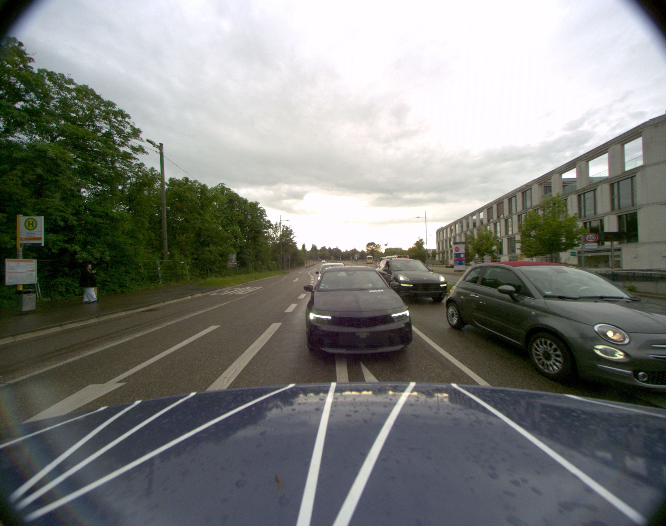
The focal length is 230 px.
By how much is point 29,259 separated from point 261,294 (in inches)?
366

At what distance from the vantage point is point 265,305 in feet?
32.1

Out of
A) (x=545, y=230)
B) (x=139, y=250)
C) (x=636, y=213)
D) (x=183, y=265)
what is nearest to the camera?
(x=139, y=250)

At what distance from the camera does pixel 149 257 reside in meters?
16.6

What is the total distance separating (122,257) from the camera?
14.4m

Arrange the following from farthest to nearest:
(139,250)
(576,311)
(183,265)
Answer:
(183,265) > (139,250) > (576,311)

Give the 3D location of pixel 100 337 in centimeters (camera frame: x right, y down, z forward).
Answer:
(-621, 190, 621)

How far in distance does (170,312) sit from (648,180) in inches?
1672

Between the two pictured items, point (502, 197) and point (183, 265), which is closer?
point (183, 265)

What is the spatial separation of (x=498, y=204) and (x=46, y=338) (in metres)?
64.8

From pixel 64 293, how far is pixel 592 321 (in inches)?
713

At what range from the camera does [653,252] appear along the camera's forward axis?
77.5 ft

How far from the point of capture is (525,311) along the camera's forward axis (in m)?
3.36

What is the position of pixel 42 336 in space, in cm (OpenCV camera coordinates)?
(-773, 186, 618)

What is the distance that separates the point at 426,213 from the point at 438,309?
119 feet

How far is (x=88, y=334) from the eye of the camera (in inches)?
254

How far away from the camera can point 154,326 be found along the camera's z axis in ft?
23.6

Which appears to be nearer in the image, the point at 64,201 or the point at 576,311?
the point at 576,311

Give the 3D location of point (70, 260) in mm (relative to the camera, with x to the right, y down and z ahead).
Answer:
(-13170, -234, 11654)

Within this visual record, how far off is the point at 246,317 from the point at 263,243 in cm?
3379

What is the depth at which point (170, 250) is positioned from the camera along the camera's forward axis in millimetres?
21026

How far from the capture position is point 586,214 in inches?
1235

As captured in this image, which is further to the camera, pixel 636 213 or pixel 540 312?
pixel 636 213
